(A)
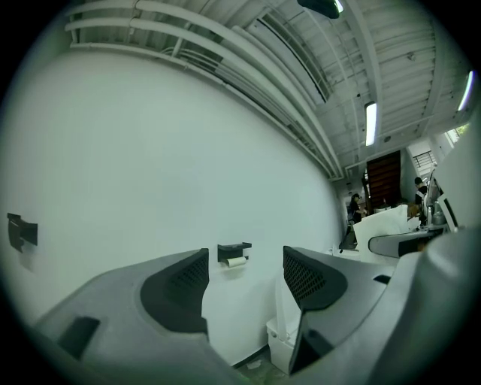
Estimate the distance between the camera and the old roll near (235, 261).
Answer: 0.52 metres
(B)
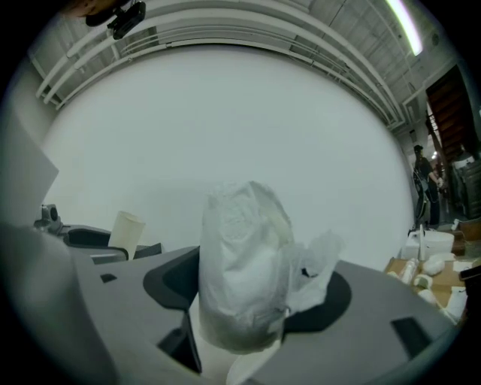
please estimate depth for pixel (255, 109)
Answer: 0.39 metres
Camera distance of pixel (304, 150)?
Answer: 0.38 metres
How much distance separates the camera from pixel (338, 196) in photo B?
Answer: 0.36 metres
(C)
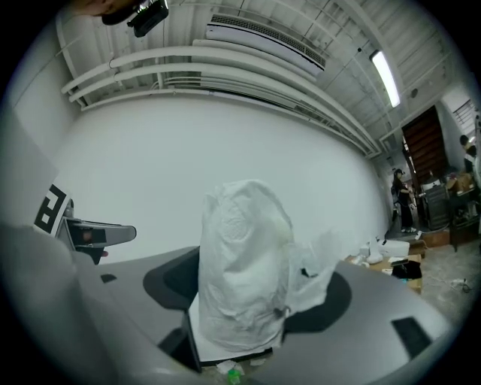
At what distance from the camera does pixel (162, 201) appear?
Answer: 0.63 metres
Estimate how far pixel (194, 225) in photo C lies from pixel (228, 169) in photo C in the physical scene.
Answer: 0.45 metres
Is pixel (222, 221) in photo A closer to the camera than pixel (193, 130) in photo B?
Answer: no
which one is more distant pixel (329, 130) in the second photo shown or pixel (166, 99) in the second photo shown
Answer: pixel (329, 130) in the second photo shown
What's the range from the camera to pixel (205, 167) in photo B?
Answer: 0.30 metres
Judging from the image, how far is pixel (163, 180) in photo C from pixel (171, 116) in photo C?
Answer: 0.66 metres
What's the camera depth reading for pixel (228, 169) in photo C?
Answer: 0.83 metres
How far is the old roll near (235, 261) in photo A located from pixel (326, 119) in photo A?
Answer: 2.43 metres
